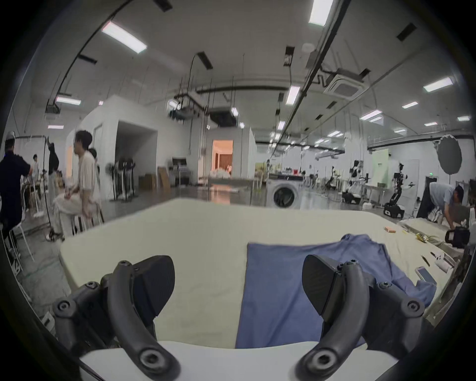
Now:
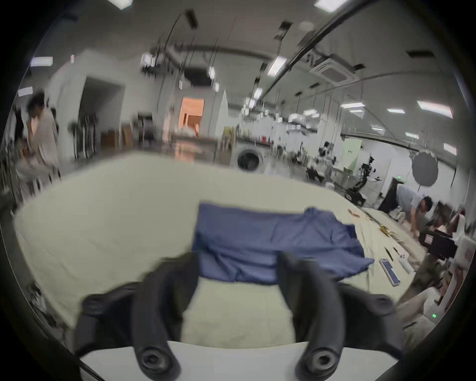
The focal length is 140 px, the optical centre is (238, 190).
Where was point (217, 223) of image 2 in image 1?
[265, 260]
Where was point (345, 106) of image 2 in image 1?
[364, 117]
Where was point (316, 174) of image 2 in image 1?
[352, 197]
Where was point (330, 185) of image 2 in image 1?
[367, 205]
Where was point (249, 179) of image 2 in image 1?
[288, 216]
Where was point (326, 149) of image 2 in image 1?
[356, 169]
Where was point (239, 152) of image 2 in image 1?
[274, 188]
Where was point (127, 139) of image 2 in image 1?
[164, 182]
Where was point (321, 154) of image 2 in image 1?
[353, 175]
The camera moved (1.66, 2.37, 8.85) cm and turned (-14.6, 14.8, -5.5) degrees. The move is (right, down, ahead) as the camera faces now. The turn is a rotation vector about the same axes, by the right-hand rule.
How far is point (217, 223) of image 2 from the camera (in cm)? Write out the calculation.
Match in image 1: (265, 260)
Lens distortion: too large to triangulate
Depth by eye ~ 41.5 cm
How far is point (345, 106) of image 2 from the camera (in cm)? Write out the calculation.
Match in image 1: (364, 117)
Lens distortion: too large to triangulate
Depth by eye ~ 391.1 cm
